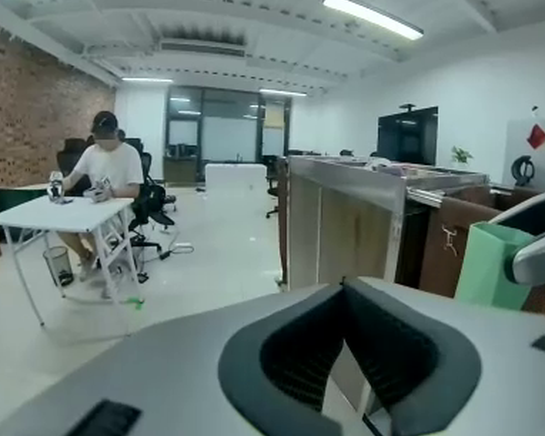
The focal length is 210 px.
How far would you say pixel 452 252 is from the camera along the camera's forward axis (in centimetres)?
30.6

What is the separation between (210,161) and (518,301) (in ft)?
18.368

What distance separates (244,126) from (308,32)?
3050 millimetres

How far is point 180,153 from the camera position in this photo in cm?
520.4

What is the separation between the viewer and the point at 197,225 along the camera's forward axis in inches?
124.18

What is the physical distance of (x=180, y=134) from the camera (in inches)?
195.78

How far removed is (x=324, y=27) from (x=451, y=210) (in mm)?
3245

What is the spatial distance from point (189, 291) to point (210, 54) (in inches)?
134.84

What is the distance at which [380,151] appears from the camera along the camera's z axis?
9.281 ft

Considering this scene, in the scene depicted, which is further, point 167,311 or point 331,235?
point 167,311

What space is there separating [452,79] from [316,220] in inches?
110.59

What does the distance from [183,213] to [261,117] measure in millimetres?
2877

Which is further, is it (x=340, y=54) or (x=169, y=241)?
(x=340, y=54)

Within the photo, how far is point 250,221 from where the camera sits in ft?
10.966

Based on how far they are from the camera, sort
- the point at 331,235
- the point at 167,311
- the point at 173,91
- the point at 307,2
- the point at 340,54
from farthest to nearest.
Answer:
the point at 173,91, the point at 340,54, the point at 307,2, the point at 167,311, the point at 331,235

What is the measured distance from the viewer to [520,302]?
0.089 m

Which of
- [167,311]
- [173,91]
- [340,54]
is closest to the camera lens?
[167,311]

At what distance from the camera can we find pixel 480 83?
134.7 cm

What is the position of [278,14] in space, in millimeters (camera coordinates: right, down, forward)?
(-109, -2571, 2077)

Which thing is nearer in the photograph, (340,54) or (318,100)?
(340,54)

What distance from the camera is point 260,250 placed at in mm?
2472

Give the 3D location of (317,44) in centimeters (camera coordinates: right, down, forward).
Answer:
(57.7, -287.0, 282.4)

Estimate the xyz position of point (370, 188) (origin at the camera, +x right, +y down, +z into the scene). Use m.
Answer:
(0.229, -0.066, 0.470)
